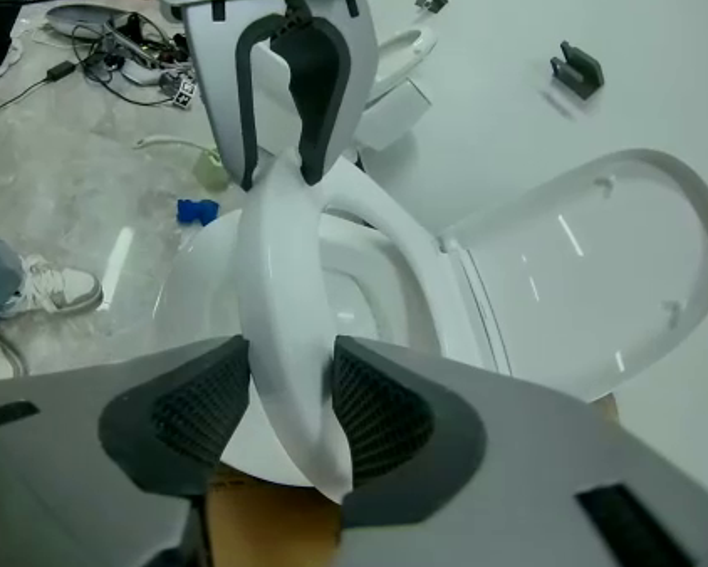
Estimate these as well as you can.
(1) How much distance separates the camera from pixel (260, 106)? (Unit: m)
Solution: ~0.813 m.
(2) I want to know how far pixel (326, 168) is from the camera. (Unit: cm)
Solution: ~13.9 cm.
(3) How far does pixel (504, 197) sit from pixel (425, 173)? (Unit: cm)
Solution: ~37.3 cm.
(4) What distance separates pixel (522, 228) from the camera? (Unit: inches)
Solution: ~18.6 in.
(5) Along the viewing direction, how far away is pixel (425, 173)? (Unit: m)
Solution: ~1.040 m.
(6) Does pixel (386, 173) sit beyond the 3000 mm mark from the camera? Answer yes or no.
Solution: No.
